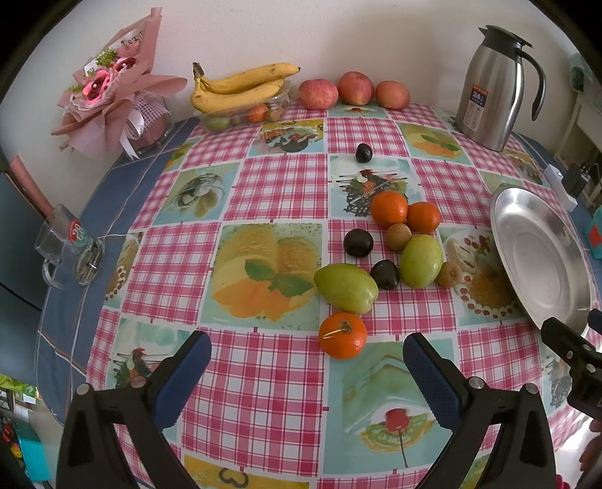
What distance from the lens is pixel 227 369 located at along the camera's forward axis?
179 millimetres

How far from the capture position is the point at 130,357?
185mm

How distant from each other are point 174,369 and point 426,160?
1.220ft

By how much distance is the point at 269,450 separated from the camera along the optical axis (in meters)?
0.140

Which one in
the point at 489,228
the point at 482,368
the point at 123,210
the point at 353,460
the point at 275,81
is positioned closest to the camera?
the point at 353,460

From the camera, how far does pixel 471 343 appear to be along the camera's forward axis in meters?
0.166

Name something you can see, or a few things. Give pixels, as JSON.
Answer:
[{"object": "bouquet", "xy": [113, 86]}]

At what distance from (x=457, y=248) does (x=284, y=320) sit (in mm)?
198

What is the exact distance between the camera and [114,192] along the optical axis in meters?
0.346

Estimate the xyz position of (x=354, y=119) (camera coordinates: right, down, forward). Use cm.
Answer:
(8.9, -26.4, 35.2)

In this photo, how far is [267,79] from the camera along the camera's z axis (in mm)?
336

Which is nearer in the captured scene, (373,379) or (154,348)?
(373,379)

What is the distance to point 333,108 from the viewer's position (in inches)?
15.42

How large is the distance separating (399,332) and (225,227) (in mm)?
214

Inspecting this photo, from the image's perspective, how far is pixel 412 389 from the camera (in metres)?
0.155

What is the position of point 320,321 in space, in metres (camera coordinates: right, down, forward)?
(0.013, 0.049, 0.194)

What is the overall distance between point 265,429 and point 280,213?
21.9 cm

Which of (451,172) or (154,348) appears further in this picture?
(451,172)
